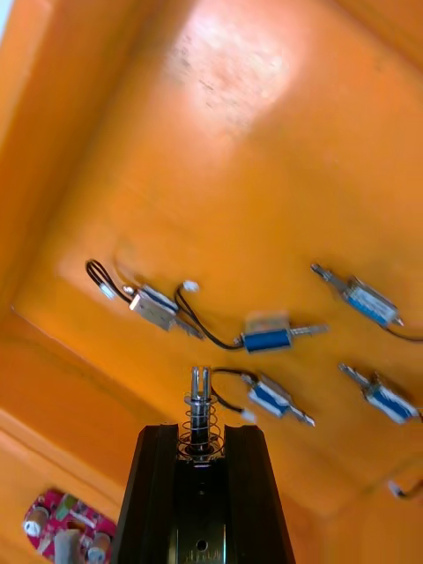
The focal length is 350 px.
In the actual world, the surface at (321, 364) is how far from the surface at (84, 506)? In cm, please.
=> 26.2 centimeters
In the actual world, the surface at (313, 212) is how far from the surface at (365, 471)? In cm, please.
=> 19.9 centimeters
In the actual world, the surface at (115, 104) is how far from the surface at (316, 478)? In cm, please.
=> 29.9 centimeters
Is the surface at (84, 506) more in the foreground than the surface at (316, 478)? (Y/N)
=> N
